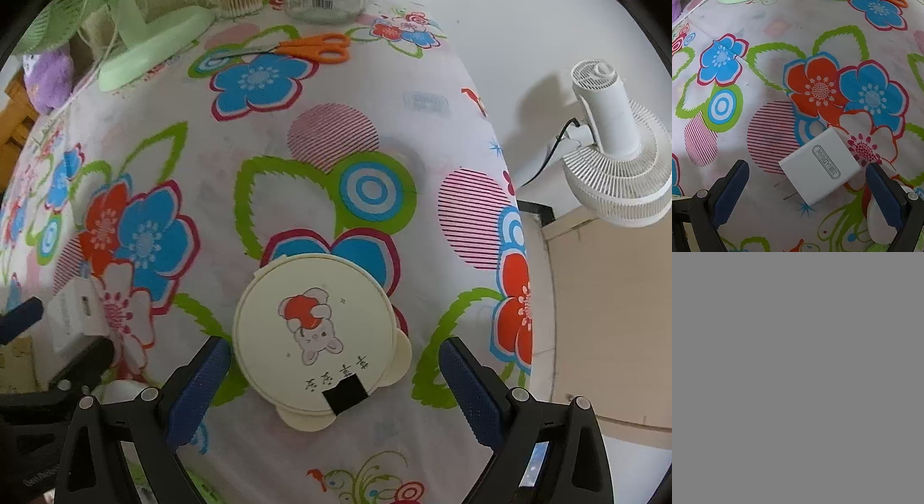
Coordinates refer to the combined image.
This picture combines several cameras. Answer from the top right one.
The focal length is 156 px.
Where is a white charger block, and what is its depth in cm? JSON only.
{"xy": [820, 165], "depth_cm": 10.1}
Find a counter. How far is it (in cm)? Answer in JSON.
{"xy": [764, 25], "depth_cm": 16.3}
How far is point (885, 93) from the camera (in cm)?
13.4
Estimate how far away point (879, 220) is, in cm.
9.6
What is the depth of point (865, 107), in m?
0.13
